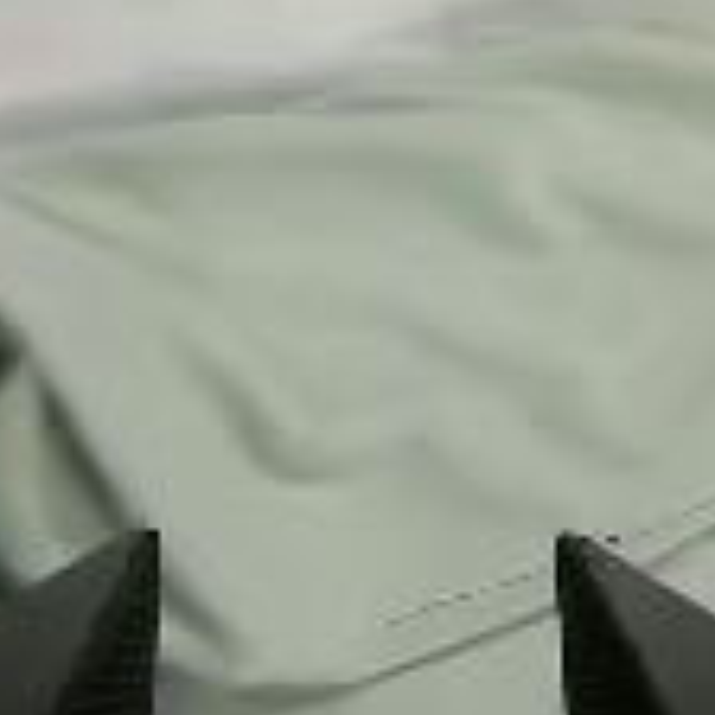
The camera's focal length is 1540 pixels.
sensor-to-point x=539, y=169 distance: 0.37 m
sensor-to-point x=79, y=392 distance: 0.32 m
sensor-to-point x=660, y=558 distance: 0.39 m
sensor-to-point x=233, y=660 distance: 0.34 m
